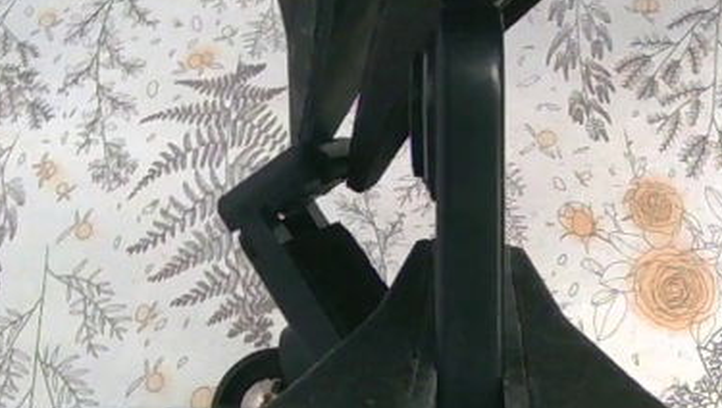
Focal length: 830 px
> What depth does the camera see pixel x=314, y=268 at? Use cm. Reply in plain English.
I'd say 17.1 cm.
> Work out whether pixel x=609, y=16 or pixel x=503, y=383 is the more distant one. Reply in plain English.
That's pixel x=609, y=16.
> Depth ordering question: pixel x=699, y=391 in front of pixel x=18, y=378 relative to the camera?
Yes.
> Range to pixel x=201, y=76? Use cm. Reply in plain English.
It's roughly 46.3 cm from the lens.
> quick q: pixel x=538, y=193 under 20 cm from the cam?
No.
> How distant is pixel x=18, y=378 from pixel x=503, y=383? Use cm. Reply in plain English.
That's roughly 37.5 cm.
